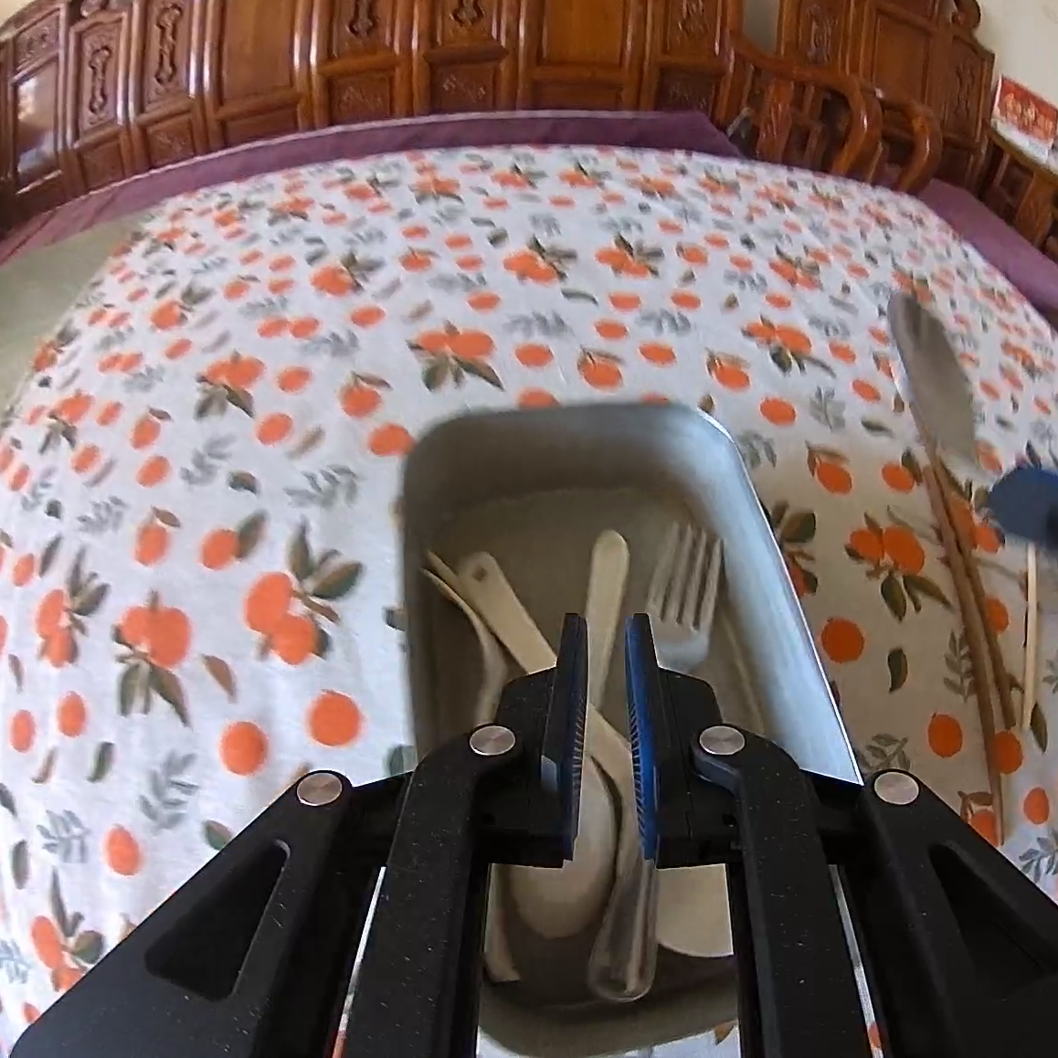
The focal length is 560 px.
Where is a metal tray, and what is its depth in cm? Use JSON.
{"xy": [525, 486], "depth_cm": 23.6}
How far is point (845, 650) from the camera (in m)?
0.219
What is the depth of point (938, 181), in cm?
113.4
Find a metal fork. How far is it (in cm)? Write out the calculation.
Location: (688, 569)
Opposite edges: (649, 593), (715, 603)
Size in pixels = √((715 - 649)² + (603 - 593)²) = 67 px
Physical size ≈ 2.7 cm
Depth = focal length × physical size / size in pixels = 560 × 2.7 / 67 = 22.6 cm
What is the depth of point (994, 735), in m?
0.196
